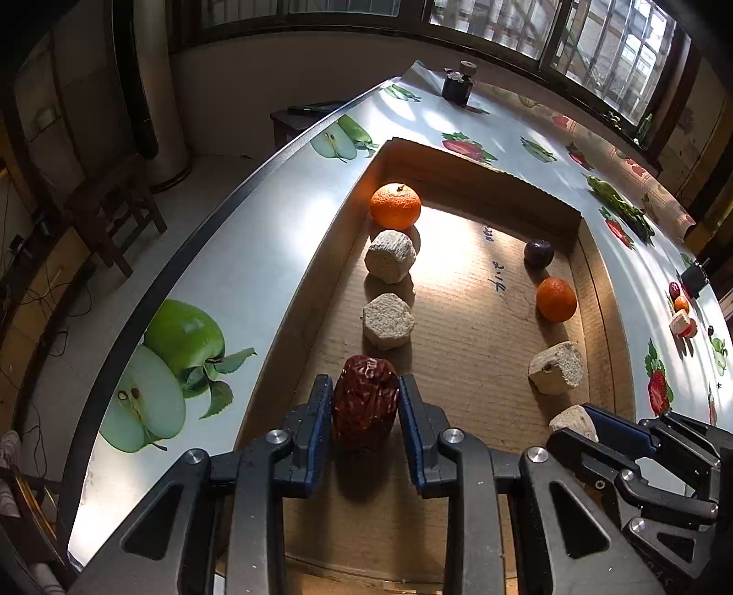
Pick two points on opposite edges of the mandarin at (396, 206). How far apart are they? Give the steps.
Actual size ~ 3.6 cm
Endpoints: (369, 204), (421, 209)
Size in pixels = sqrt((421 - 369)**2 + (209 - 204)**2) = 52 px
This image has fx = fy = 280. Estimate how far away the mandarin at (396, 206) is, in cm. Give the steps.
Depth = focal length * actual size / size in pixels = 280 * 3.6 / 52 = 19.4 cm
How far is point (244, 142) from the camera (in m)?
1.368
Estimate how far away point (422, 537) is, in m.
0.101
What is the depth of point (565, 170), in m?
0.356
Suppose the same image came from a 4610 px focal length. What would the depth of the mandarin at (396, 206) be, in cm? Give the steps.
Depth = focal length * actual size / size in pixels = 4610 * 3.6 / 52 = 319.2 cm
